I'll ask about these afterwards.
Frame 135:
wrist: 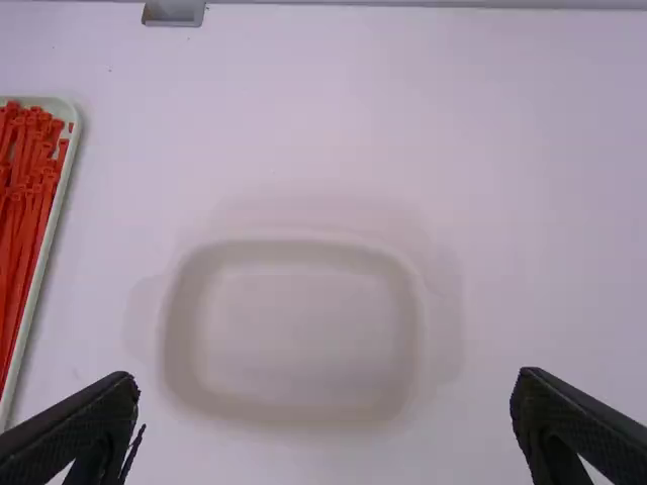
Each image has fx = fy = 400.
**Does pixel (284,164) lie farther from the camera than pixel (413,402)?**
Yep

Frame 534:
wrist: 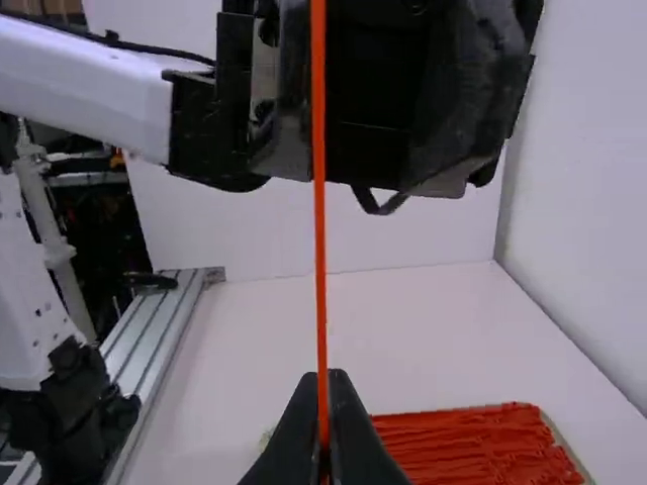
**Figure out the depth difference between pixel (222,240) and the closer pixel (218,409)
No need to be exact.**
~289mm

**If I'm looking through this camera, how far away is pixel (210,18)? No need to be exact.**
~675mm

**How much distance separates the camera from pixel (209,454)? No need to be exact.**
~495mm

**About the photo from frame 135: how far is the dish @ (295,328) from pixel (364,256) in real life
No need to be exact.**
~79mm

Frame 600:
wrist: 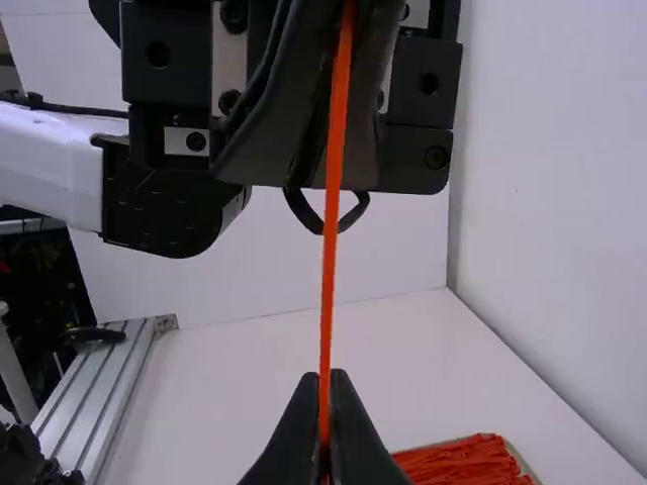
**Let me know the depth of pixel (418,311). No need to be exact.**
~844mm

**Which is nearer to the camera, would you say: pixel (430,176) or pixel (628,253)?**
Pixel (430,176)

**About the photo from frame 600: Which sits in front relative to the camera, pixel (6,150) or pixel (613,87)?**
Pixel (6,150)

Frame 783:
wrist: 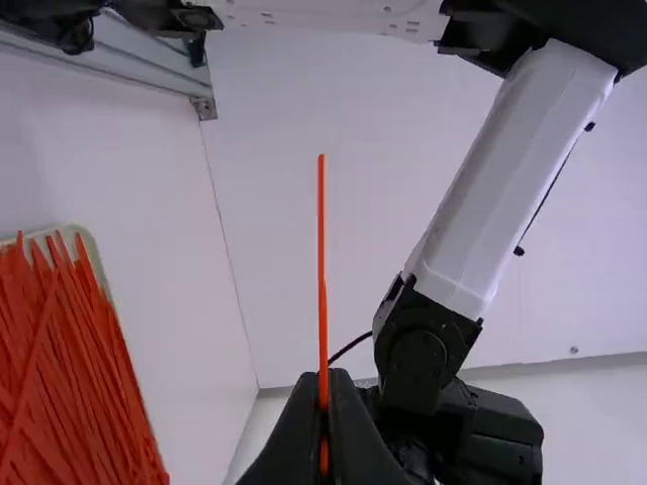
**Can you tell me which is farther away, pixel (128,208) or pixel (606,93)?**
Pixel (128,208)

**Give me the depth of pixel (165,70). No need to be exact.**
~575mm

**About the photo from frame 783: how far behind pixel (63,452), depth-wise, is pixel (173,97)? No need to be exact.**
~323mm

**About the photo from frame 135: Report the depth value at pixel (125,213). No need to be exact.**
~348mm

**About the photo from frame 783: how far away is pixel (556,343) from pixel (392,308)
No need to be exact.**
~770mm

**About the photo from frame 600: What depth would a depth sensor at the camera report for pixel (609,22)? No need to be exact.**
~481mm

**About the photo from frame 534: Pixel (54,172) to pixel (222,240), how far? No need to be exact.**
~1120mm

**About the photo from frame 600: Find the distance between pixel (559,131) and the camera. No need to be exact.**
~577mm

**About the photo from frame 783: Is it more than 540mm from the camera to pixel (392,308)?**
Nope

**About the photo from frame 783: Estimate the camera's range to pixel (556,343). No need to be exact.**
~859mm

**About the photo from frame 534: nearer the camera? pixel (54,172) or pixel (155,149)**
Pixel (155,149)

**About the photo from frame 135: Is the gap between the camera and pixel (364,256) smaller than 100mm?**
Nope

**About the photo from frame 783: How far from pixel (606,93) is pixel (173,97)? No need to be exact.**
~623mm

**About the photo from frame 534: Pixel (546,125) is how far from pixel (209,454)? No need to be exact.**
~772mm

